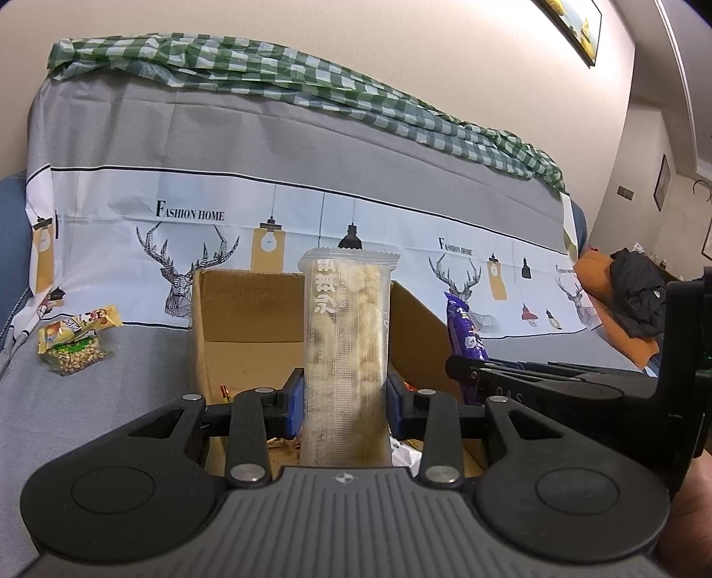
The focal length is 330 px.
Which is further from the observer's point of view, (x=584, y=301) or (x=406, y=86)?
(x=584, y=301)

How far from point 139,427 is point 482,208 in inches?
36.71

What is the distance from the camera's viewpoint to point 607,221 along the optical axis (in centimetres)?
168.3

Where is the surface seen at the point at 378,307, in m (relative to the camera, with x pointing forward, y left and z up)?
(0.154, -0.014, -0.005)

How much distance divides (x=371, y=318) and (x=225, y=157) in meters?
0.511

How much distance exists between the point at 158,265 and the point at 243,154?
249 millimetres

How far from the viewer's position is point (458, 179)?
2.595ft

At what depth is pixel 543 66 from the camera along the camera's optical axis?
3.015 ft

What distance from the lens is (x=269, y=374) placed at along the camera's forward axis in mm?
383

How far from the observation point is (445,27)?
717 millimetres

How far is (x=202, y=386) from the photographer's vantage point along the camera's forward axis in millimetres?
201

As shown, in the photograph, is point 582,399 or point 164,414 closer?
point 164,414

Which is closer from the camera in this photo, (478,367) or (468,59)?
(478,367)

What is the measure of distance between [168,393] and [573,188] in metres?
1.870

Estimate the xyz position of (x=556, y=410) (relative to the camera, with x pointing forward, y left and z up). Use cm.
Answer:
(13.0, -10.1, -5.4)

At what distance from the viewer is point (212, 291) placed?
361 millimetres

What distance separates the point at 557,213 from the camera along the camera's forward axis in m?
1.098
